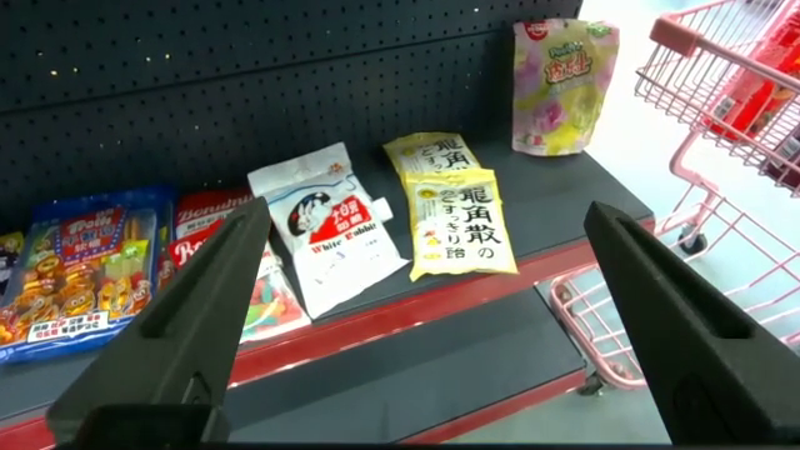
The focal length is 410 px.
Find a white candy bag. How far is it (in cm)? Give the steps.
Location: (326, 219)
Opposite edges: (286, 243), (370, 198)
Span in the image = sqrt((370 - 286)^2 + (243 - 198)^2) = 95 px
Physical span ≈ 12.3 cm
Depth = focal length * physical span / span in the image = 410 * 12.3 / 95 = 53.1 cm
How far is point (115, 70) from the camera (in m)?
0.479
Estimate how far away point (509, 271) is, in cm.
50.3
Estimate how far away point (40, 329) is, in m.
0.431
